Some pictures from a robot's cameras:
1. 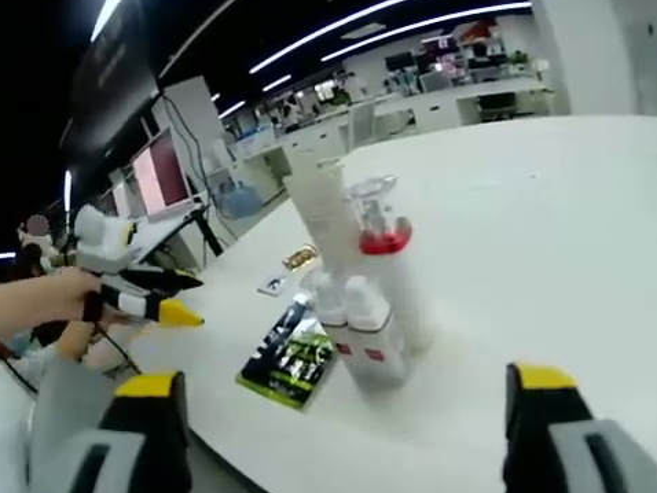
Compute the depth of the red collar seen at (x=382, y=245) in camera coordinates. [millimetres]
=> 211 mm.
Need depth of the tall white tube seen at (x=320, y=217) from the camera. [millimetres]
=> 239 mm.
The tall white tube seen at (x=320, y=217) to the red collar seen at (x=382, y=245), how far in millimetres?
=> 59 mm.
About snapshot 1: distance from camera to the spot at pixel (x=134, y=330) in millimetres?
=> 549 mm.
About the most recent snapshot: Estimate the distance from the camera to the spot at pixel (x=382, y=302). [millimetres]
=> 204 mm.
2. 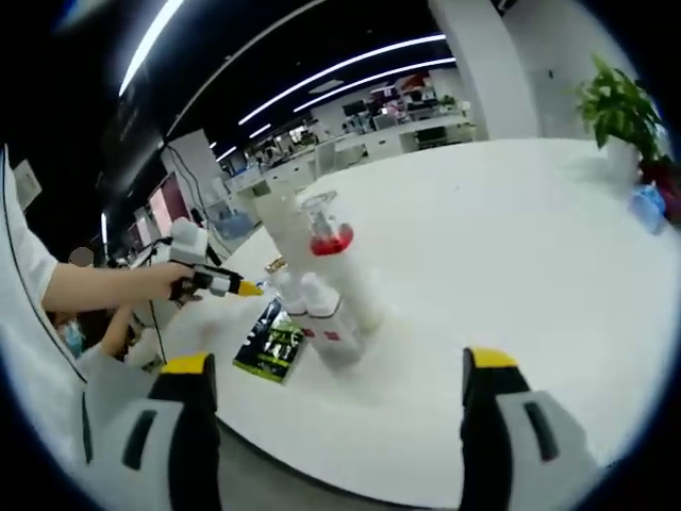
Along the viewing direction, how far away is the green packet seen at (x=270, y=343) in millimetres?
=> 298 mm.
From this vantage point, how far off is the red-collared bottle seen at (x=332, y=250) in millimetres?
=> 206 mm.
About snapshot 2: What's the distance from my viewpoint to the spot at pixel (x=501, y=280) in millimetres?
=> 229 mm.
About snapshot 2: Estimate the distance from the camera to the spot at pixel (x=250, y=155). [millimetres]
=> 4907 mm.
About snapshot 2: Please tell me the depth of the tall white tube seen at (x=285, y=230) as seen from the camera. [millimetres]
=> 227 mm.
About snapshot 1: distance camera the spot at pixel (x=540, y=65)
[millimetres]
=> 2902 mm.
